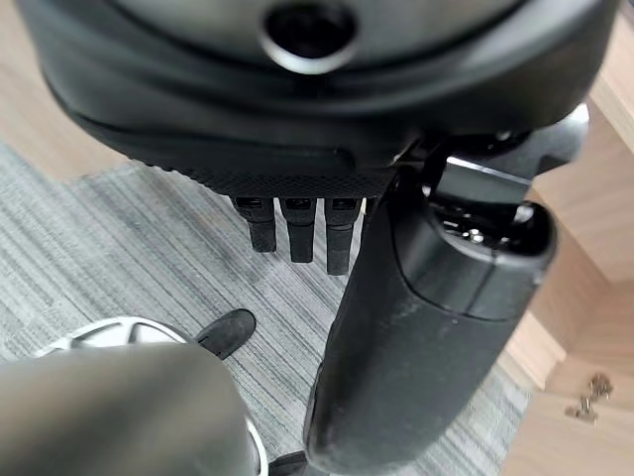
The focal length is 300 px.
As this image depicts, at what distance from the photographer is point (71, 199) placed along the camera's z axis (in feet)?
1.73

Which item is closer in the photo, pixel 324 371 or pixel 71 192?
pixel 324 371

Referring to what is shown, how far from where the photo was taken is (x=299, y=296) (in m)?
0.58

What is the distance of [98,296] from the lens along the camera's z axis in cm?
51.3

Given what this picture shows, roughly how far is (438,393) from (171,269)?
1.850 feet

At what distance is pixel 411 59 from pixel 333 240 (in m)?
0.12

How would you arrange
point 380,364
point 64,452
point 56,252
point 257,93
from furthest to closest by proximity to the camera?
point 56,252 > point 64,452 > point 380,364 > point 257,93

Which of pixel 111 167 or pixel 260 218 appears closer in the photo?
pixel 260 218

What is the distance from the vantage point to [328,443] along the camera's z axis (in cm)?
9.0

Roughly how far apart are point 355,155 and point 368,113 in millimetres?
12

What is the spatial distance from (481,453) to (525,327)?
272 mm

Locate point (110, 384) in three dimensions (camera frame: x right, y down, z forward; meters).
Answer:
(-0.097, 0.060, 0.133)

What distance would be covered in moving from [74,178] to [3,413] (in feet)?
1.84

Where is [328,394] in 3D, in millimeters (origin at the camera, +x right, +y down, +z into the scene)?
(0, 41, 85)

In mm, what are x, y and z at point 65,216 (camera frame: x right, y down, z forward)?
(-457, -55, 522)

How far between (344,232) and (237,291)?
45.2 cm

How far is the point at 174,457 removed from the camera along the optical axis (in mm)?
127

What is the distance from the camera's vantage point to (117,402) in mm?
128

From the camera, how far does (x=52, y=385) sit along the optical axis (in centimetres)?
12.2

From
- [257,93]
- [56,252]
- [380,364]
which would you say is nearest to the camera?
[257,93]

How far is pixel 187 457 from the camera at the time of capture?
0.13 meters

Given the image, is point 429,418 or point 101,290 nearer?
point 429,418

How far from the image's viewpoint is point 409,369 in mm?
67
